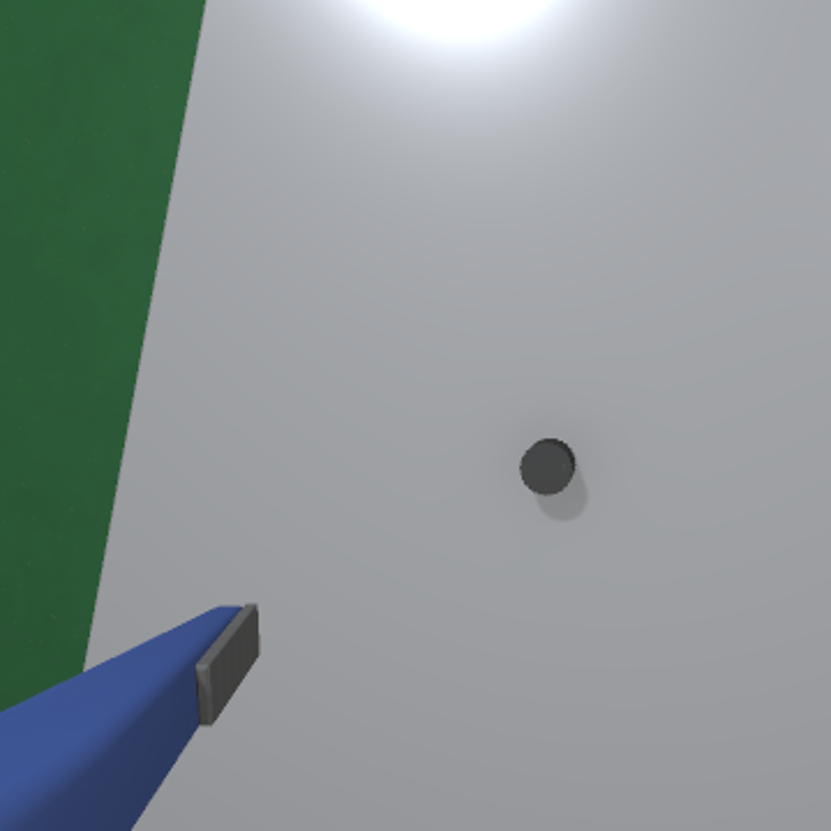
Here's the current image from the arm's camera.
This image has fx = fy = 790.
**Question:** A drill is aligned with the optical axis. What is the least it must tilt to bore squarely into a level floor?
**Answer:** 17°

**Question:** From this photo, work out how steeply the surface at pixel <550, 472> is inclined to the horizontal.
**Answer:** 0°

